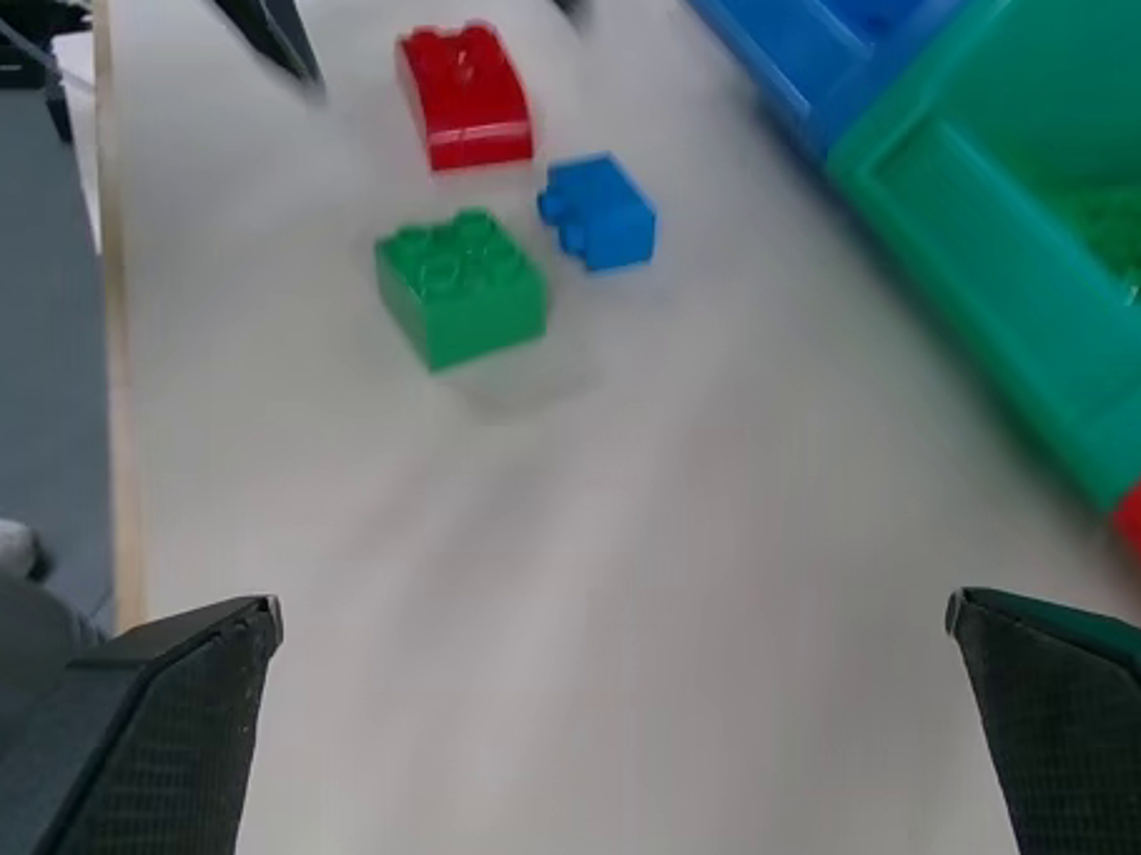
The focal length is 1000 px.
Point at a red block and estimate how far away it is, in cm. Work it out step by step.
Position in the image: (462, 83)
Endpoints: (413, 105), (519, 84)
Span in pixels = √((519 − 413)² + (105 − 84)²) = 108 px
True span ≈ 3.3 cm
Distance from the camera = focal length × true span / span in pixels = 1000 × 3.3 / 108 = 30.6 cm
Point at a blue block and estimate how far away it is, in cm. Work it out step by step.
Position in the image: (590, 201)
Endpoints: (559, 245), (633, 185)
Span in pixels = √((633 − 559)² + (245 − 185)²) = 95 px
True span ≈ 2.5 cm
Distance from the camera = focal length × true span / span in pixels = 1000 × 2.5 / 95 = 26.3 cm
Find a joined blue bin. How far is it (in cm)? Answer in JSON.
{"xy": [823, 21], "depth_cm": 26.4}
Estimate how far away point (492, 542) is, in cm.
21.0
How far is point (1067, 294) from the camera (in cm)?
20.1
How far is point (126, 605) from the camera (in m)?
0.196
